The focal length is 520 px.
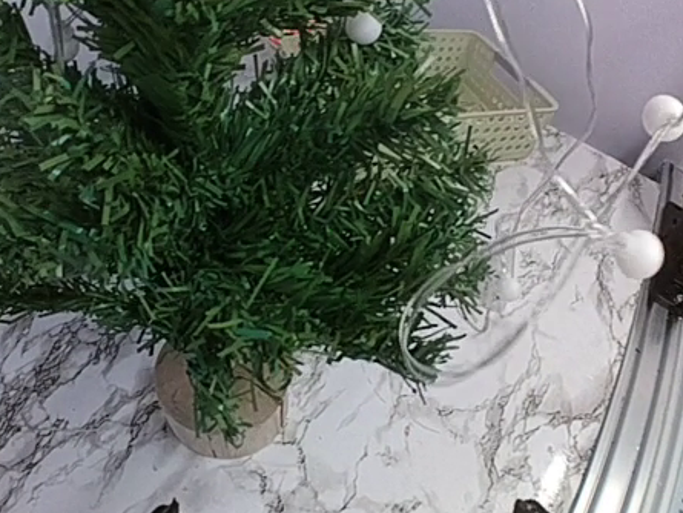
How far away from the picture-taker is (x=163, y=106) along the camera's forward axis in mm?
151

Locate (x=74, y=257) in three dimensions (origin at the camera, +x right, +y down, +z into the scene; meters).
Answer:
(-0.078, 0.000, 0.137)

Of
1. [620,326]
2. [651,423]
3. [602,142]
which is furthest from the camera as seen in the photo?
[602,142]

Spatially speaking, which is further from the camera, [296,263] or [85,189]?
[296,263]

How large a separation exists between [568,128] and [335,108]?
0.703 m

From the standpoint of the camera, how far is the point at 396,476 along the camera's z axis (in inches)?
13.91

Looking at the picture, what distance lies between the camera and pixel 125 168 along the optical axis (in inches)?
5.54

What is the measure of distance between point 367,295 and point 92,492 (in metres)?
0.268

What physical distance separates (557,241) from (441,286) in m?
0.375

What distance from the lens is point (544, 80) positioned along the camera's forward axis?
739 millimetres

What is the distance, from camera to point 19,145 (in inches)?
5.50

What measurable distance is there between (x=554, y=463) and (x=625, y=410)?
3.78 inches

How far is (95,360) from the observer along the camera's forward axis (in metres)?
0.385

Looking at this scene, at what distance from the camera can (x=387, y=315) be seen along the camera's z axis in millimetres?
202

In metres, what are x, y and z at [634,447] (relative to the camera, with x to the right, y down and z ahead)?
(0.255, 0.165, 0.380)

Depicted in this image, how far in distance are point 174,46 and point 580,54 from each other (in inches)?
28.52

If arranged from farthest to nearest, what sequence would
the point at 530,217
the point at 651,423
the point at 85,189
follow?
the point at 530,217
the point at 651,423
the point at 85,189

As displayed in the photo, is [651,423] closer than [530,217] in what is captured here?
Yes

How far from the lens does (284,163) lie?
19.4cm

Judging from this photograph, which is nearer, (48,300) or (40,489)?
(48,300)

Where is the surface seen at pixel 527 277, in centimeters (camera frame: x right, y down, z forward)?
(18.5, 2.0, 49.4)

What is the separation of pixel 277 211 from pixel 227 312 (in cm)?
4.7

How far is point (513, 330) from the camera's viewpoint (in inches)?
17.71
